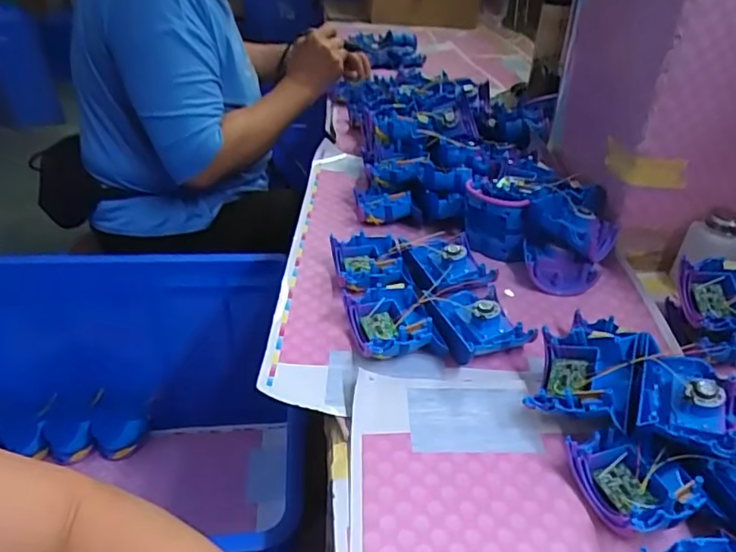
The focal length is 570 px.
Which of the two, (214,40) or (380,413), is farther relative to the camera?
(214,40)

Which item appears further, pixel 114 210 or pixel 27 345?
pixel 114 210

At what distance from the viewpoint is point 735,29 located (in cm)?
53.5

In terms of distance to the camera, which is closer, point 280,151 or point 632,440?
point 632,440

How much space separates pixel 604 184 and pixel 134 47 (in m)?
0.668

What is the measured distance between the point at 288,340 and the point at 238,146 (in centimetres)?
59.1

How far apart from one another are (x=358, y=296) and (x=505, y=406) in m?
0.180

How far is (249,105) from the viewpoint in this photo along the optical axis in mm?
961

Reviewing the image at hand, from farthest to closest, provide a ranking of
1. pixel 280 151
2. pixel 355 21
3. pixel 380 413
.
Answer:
1. pixel 355 21
2. pixel 280 151
3. pixel 380 413

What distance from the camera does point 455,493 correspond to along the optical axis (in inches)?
16.62

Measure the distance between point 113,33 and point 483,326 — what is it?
669 mm

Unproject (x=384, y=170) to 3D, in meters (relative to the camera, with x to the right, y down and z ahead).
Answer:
(0.022, -0.137, 0.741)

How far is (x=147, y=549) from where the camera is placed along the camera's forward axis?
293 millimetres

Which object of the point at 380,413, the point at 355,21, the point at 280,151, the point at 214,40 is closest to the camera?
the point at 380,413

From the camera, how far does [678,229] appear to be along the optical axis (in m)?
0.659

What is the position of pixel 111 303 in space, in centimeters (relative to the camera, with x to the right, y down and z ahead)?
(-38.7, 4.2, 89.0)

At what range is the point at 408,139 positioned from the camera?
0.773 meters

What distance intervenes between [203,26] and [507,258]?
54.4 centimetres

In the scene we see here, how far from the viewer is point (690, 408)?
0.417 meters

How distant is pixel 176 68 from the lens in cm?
84.1

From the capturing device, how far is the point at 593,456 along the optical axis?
427 mm

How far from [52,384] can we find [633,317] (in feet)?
2.815

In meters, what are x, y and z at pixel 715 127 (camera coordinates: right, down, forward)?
(0.377, -0.160, 0.594)
